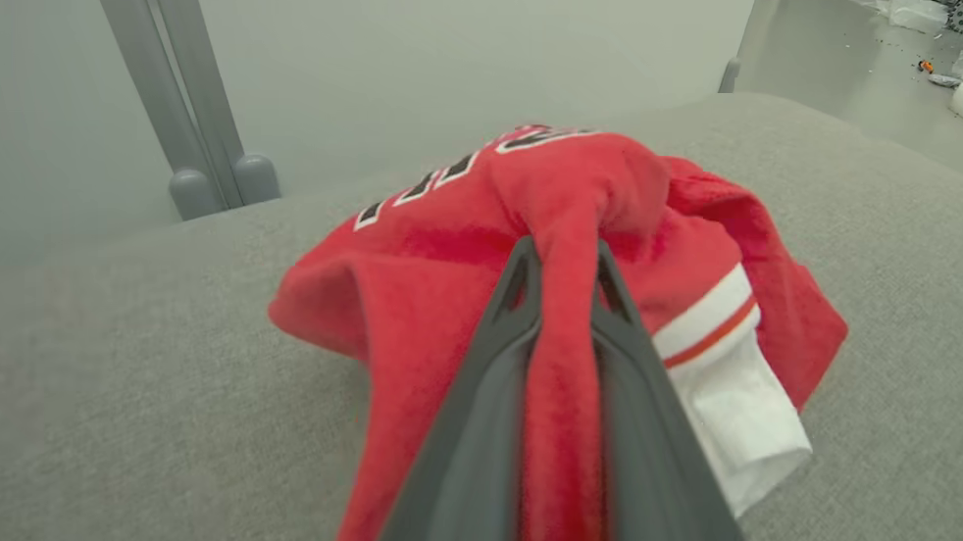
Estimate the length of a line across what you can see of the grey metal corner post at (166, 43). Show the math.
True span ≈ 7.6 cm
Edges: (125, 59), (205, 29)
Span in pixels = √((205 - 125)² + (59 - 29)²) = 85 px
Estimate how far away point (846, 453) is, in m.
0.201
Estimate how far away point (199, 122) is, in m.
0.505
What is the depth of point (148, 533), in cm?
14.8
